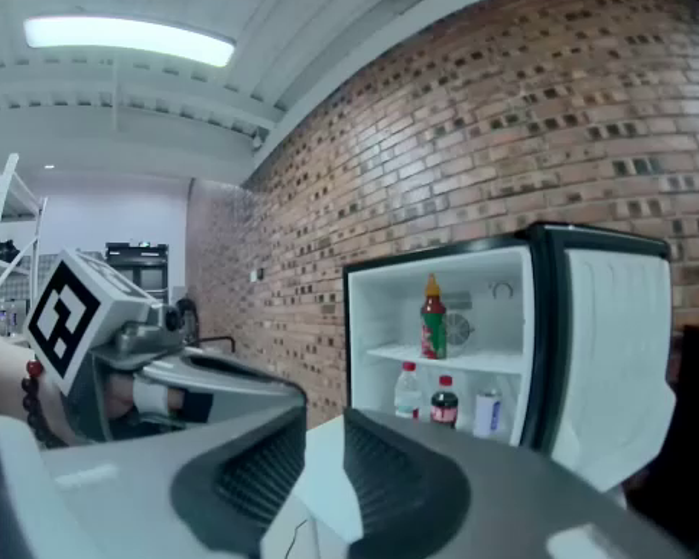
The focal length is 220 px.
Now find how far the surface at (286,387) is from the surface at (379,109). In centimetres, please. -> 125.6 centimetres
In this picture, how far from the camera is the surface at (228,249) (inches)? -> 97.8 inches
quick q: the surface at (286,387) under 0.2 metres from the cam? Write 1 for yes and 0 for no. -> 1
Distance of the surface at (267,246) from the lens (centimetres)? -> 171.0 centimetres
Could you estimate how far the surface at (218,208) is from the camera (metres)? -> 2.944 metres
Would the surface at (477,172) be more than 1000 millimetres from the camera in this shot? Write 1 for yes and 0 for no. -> 0
